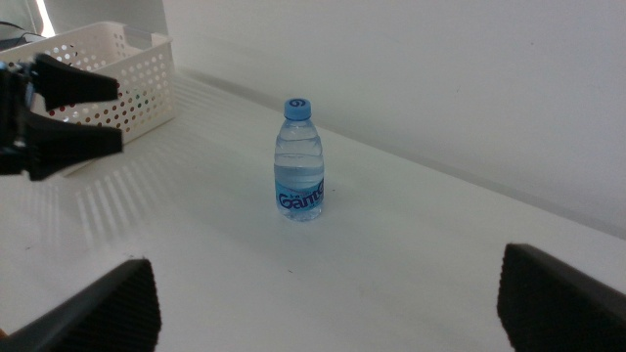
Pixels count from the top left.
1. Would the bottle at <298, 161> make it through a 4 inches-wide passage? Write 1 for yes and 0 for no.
1
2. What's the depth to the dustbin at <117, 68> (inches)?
roughly 27 inches
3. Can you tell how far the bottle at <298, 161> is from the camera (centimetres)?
roughly 55 centimetres
